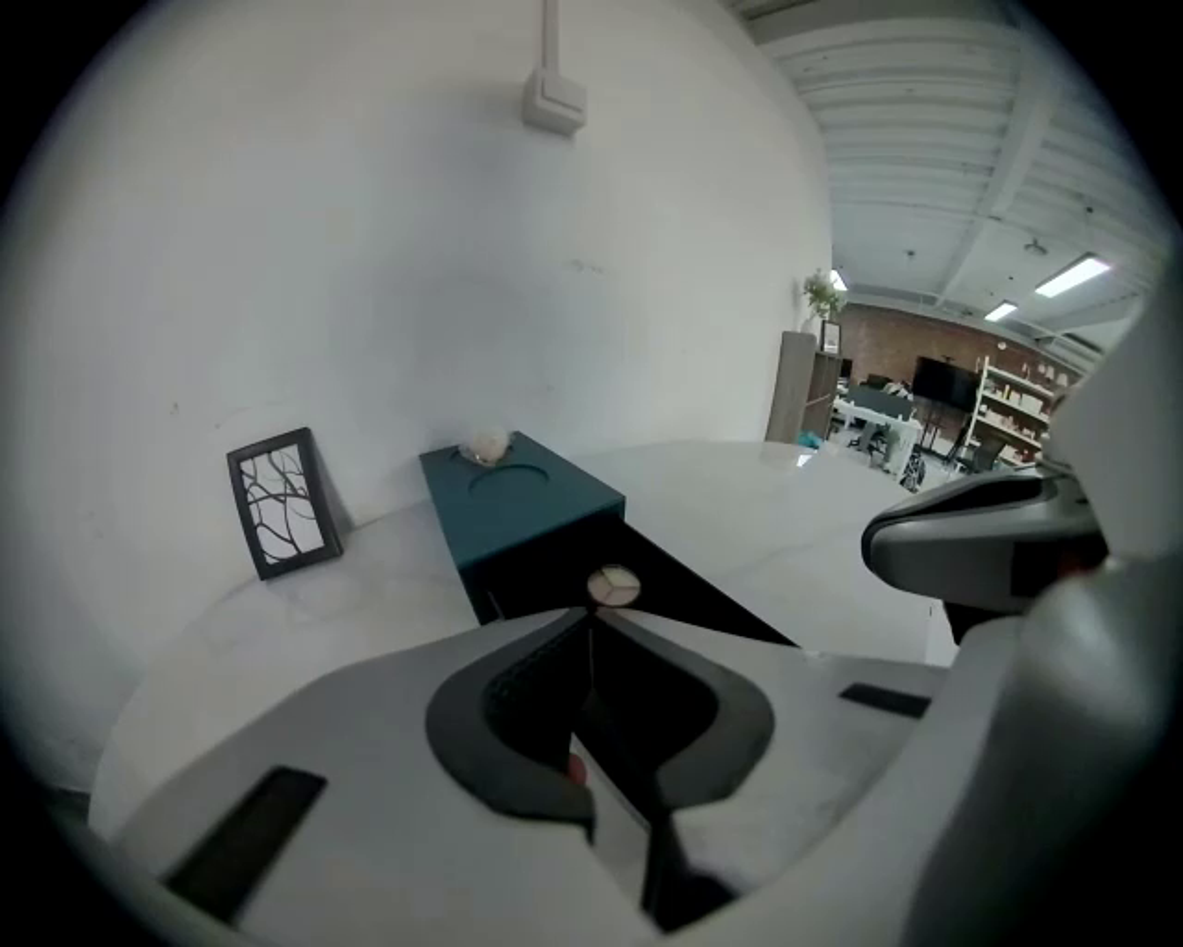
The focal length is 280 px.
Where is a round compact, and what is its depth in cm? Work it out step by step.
Pixel: (616, 587)
Edges: (586, 586), (640, 586)
Size in the image = 640 − 586 = 54 px
Physical size ≈ 4.2 cm
Depth = focal length × physical size / size in the image = 280 × 4.2 / 54 = 21.8 cm
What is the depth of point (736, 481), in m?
0.421
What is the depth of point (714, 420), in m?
0.750
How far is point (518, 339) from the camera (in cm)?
36.4
